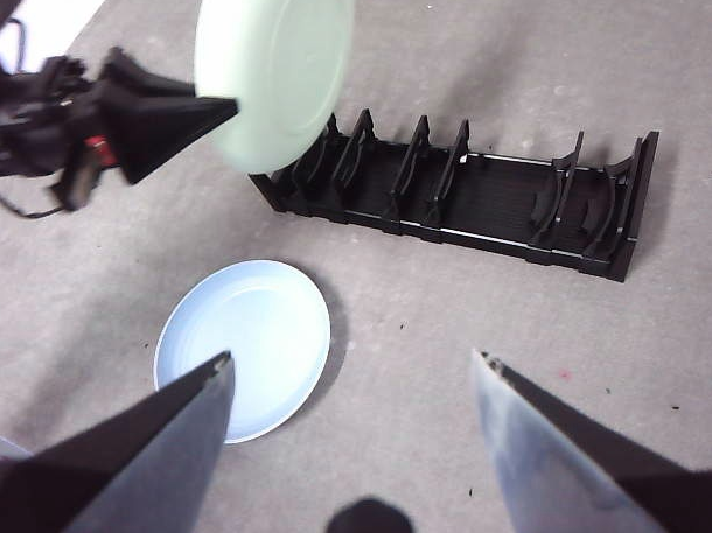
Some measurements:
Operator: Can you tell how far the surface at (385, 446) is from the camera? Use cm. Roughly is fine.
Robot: Roughly 49 cm.
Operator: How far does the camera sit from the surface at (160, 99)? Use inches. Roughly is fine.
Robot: I'd estimate 15 in.
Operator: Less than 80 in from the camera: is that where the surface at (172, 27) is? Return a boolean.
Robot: true
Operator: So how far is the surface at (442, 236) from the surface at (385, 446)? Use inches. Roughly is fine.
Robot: Roughly 9 in in a straight line.
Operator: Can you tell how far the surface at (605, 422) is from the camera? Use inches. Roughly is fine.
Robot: It's about 18 in away.
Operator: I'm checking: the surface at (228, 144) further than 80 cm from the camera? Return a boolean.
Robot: false
